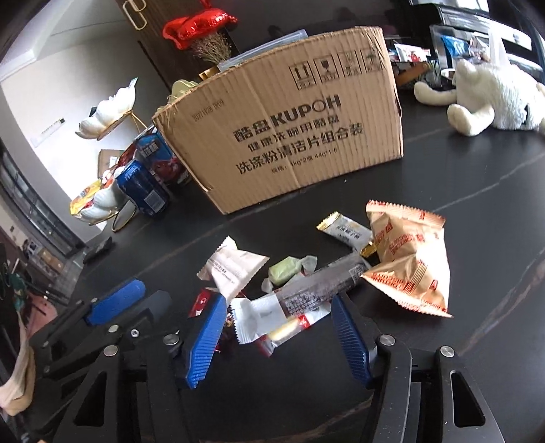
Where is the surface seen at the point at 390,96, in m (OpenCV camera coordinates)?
(0.112, -0.123, 0.166)

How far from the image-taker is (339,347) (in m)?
0.124

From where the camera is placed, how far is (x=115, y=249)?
0.391m

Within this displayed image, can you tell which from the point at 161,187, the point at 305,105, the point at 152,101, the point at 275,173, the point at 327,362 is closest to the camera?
the point at 327,362

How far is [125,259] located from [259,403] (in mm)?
350

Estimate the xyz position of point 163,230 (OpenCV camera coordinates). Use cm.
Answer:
(-18.1, 1.3, 33.3)

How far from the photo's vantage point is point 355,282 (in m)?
0.142

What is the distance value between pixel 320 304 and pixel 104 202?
0.444m

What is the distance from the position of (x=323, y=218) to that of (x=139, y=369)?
0.624ft

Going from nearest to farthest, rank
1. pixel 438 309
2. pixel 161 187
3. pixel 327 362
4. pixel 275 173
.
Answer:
pixel 438 309, pixel 327 362, pixel 275 173, pixel 161 187

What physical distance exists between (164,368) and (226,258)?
0.133 metres

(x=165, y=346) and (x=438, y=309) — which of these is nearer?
(x=165, y=346)

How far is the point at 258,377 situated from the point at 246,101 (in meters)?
0.226

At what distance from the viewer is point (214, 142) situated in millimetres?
205

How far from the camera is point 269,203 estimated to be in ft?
0.849

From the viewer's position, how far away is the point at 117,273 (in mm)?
321

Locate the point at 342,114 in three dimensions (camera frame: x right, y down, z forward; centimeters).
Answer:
(6.5, -10.3, 18.5)

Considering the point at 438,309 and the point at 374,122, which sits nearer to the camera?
the point at 438,309

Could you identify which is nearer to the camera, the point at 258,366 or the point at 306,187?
the point at 258,366

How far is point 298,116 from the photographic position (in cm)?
18.9

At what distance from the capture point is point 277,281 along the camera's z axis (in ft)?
0.565

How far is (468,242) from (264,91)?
21.5cm

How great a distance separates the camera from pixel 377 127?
191 millimetres
